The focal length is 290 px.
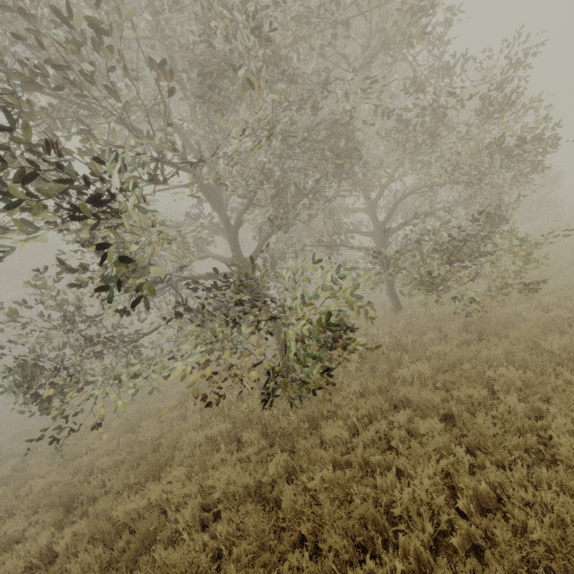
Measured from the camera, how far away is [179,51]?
6.91 metres

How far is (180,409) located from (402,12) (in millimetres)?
12716

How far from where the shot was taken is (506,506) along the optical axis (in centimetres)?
344

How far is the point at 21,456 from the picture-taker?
11.4 metres

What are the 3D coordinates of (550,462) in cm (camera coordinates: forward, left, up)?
(402, -369, -246)

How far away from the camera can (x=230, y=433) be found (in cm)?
739

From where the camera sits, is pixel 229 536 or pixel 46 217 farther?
pixel 229 536

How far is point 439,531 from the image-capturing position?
12.0 ft

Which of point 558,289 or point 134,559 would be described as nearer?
point 134,559

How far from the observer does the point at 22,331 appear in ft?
83.7

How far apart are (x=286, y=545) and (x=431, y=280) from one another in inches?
286

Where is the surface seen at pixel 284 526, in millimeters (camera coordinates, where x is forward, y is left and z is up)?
(4238, 33, -3543)

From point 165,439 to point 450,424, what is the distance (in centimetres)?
752

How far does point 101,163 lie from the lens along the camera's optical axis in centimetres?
302

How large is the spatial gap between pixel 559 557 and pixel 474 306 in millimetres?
4978

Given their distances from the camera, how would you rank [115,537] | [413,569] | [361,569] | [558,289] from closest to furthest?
[413,569]
[361,569]
[115,537]
[558,289]

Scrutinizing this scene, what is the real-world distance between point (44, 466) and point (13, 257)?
22.0m

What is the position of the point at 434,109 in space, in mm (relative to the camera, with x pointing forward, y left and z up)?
(7047, -3623, 4349)

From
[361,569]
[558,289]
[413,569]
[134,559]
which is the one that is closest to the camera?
[413,569]

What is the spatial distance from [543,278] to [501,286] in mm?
3817

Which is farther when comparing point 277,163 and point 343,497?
point 277,163

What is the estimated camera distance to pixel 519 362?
220 inches

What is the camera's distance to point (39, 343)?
738 cm
